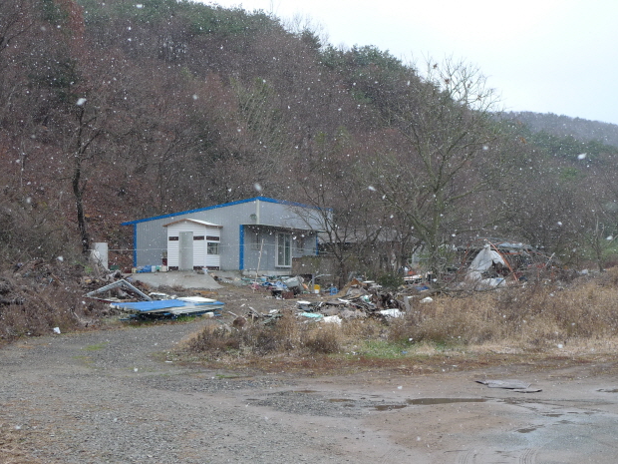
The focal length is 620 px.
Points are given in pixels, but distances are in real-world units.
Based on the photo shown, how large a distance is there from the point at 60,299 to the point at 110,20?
126ft

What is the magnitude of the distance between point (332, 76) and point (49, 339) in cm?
4138

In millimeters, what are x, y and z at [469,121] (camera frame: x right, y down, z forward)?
(5458, -3752, 21056)

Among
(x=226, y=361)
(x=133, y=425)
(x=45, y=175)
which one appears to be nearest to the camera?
(x=133, y=425)

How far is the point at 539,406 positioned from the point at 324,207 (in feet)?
71.5

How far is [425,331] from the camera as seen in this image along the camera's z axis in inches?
478

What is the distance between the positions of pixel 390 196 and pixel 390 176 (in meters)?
0.74

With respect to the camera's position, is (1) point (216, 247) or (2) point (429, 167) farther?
(1) point (216, 247)

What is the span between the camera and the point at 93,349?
12501 millimetres

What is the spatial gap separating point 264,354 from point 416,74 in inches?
619

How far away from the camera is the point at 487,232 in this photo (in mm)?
28685

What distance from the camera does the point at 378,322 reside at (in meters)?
14.2

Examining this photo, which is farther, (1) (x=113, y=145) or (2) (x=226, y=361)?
(1) (x=113, y=145)

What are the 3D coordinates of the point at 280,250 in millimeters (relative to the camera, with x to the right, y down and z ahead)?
(-1549, 1031, 33810)

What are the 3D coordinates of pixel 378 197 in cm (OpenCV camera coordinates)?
(300, -151, 2685)

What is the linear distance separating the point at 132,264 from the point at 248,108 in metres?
14.4

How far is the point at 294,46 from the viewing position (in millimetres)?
51373

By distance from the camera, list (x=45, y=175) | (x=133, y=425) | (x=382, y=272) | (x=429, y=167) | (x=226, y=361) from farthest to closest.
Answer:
(x=45, y=175) → (x=382, y=272) → (x=429, y=167) → (x=226, y=361) → (x=133, y=425)

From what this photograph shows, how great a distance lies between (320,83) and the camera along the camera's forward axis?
164 feet

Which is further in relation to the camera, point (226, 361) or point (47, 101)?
point (47, 101)

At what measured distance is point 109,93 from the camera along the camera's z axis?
33076 millimetres

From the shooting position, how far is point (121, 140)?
3704cm

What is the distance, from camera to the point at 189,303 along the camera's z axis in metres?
18.5
